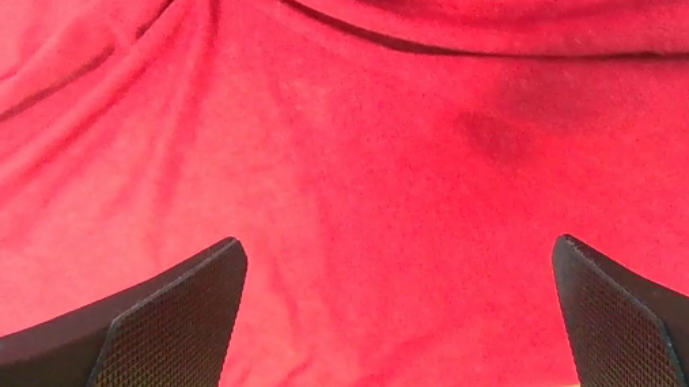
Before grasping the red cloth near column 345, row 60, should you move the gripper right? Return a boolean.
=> False
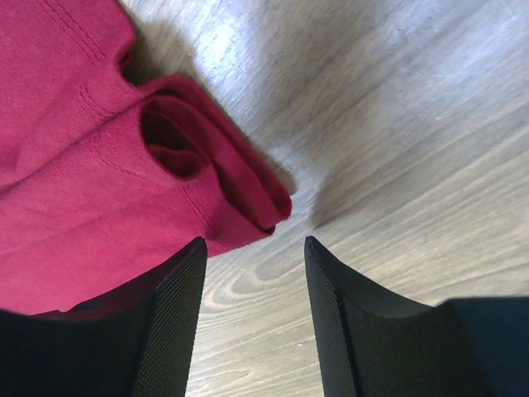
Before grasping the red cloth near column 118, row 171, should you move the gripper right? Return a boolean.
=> False
